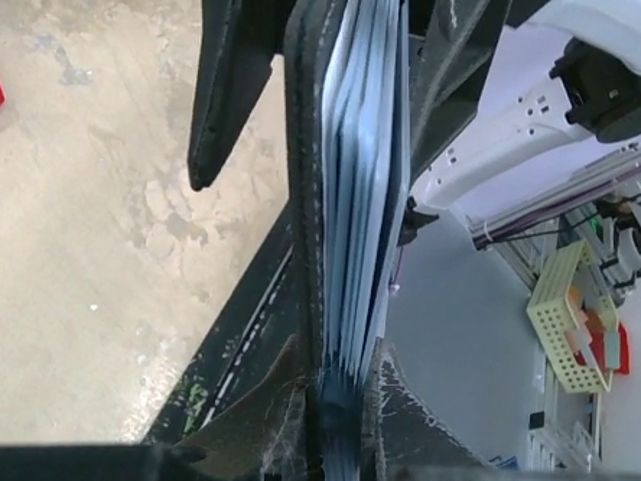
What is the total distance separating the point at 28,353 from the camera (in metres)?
0.442

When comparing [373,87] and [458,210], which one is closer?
[373,87]

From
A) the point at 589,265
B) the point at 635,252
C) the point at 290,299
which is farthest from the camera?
the point at 635,252

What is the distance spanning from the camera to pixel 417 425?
0.086 metres

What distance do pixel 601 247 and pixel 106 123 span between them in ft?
4.208

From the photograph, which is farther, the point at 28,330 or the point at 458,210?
the point at 458,210

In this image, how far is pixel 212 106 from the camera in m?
0.156

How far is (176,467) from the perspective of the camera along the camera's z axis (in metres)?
0.034

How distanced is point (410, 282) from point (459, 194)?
0.236 metres

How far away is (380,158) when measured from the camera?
0.100 meters

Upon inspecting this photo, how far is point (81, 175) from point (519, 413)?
724 mm

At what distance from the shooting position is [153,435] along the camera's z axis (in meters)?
0.482

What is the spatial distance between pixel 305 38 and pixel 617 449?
10.341 feet

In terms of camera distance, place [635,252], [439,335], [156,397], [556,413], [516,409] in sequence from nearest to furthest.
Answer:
[156,397] → [439,335] → [516,409] → [556,413] → [635,252]

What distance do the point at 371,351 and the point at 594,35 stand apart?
1.128 feet

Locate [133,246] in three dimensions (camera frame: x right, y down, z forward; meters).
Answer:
(-0.170, 0.006, 0.536)

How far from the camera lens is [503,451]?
80.4cm

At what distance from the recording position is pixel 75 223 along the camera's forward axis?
0.508m

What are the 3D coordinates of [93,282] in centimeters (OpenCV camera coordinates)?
(-19.2, 3.6, 49.7)

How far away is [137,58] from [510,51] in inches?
19.73

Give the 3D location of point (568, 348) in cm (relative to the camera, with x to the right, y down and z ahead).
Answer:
(45.3, 19.8, 98.1)

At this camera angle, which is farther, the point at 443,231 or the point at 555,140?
the point at 443,231

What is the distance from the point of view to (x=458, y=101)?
0.198 m
